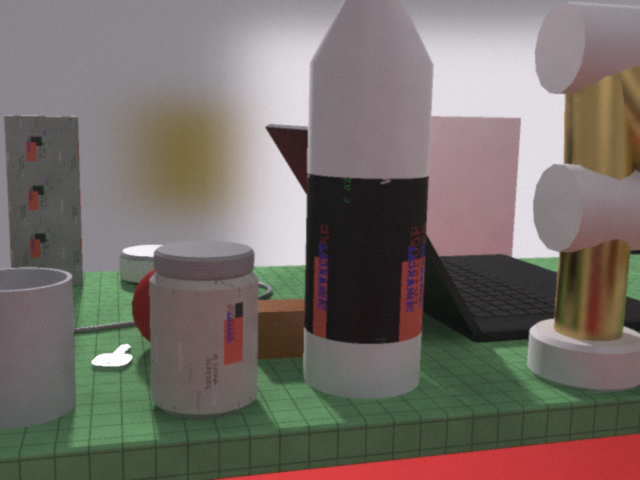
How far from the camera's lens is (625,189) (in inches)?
20.93

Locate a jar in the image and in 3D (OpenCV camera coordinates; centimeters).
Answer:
[204,329], at (-7.2, 5.6, 46.4)

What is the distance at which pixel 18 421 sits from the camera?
46.0cm

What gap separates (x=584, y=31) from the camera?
51.4 cm

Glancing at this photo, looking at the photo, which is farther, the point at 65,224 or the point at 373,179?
the point at 65,224

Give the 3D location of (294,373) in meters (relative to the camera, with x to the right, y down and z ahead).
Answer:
(-0.020, 0.103, 0.570)

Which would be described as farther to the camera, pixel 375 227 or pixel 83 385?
pixel 83 385

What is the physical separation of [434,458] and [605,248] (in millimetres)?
2064

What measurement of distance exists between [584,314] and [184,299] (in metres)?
0.296

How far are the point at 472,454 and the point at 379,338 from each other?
2.146m

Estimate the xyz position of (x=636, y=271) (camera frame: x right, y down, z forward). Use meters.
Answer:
(0.426, 0.042, 0.997)

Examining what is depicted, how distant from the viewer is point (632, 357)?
540 millimetres

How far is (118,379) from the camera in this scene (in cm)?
54.9

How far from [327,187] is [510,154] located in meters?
2.350

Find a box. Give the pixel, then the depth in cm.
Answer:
(44, 193), 81.0 cm

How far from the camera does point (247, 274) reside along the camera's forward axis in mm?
484

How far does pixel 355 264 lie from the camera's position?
50.7cm

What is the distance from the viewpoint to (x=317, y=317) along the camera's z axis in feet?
1.735
